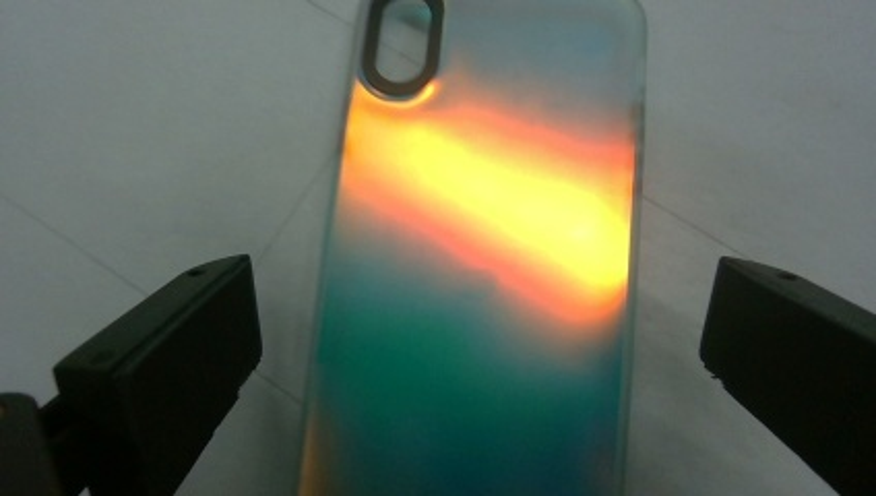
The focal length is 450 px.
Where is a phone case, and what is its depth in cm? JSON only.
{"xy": [465, 389], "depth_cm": 11.4}
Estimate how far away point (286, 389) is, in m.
0.117
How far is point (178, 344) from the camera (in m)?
0.065
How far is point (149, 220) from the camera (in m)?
0.124
